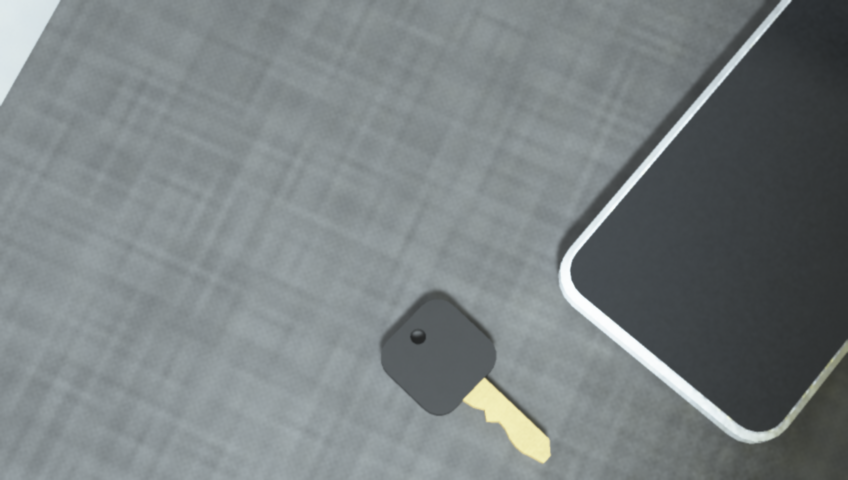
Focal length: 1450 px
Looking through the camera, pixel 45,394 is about 358 mm away.
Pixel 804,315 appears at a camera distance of 358 mm.
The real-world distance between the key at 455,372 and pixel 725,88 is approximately 101 mm.
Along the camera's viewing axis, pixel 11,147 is 373 mm out.
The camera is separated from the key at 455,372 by 358 mm.
